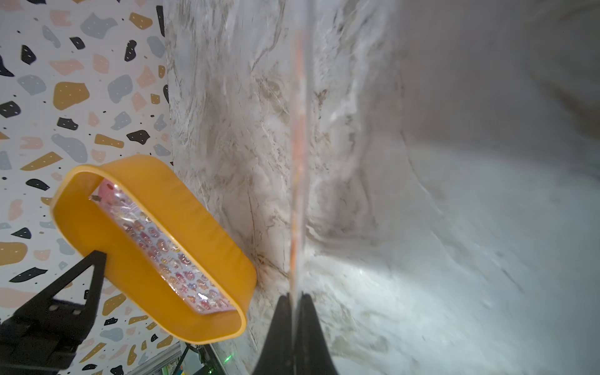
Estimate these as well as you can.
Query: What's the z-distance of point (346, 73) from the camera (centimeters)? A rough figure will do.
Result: 16
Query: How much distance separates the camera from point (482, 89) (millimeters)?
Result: 107
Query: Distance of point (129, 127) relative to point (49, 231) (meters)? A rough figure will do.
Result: 0.27
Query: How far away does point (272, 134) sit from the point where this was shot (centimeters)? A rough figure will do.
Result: 23
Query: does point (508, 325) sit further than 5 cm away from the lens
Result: yes
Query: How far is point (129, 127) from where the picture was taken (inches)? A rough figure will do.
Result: 19
